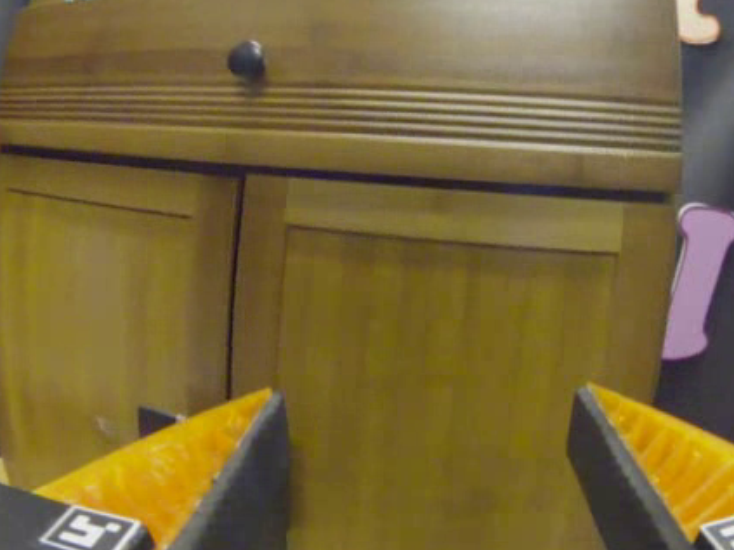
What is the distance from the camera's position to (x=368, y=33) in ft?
0.997

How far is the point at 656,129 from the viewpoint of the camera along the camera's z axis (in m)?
0.271

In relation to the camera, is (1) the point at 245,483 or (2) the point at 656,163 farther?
(2) the point at 656,163

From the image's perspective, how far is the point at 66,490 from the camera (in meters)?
0.093

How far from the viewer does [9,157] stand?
37.7 cm

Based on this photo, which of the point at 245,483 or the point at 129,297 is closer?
the point at 245,483

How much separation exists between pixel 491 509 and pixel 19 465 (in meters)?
0.410

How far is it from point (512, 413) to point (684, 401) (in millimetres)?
796

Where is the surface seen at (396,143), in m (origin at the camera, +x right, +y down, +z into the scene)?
(0.016, -0.083, 0.302)

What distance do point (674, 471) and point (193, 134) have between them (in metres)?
0.323

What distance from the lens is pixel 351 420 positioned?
13.36 inches

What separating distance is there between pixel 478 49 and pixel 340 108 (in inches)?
3.53

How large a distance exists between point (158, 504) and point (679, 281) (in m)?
0.975

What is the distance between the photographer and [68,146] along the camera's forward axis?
35.1cm

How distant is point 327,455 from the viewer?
0.348m

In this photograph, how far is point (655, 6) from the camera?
0.269 meters

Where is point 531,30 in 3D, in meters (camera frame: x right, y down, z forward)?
(0.095, -0.160, 0.285)

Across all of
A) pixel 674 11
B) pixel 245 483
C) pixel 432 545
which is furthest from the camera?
pixel 432 545

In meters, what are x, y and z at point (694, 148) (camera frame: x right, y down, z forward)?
(0.581, -0.236, 0.839)

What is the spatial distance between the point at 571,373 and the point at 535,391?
0.95 inches

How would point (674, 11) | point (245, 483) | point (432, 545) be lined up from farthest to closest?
1. point (432, 545)
2. point (674, 11)
3. point (245, 483)

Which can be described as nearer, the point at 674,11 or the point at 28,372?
the point at 674,11

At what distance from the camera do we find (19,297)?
1.275ft
